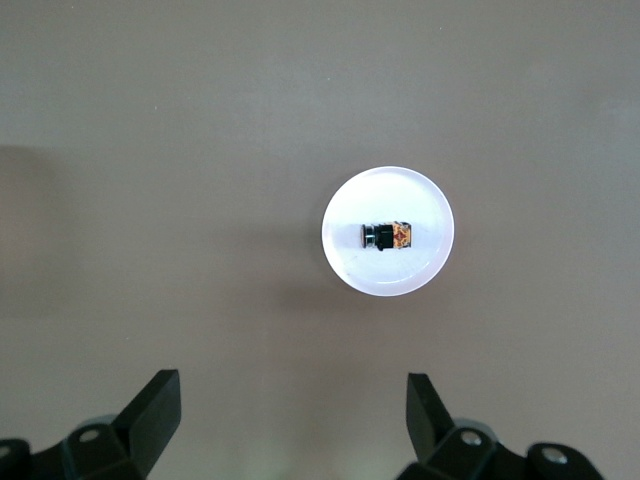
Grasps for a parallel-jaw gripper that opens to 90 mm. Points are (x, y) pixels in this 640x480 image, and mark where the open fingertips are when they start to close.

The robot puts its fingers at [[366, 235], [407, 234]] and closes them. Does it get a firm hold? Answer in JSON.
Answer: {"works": false, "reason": "finger_hits_object"}

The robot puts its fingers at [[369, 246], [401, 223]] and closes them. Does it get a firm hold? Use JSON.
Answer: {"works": false, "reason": "too_narrow"}

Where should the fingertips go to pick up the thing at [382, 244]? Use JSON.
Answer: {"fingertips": [[384, 215], [386, 253]]}

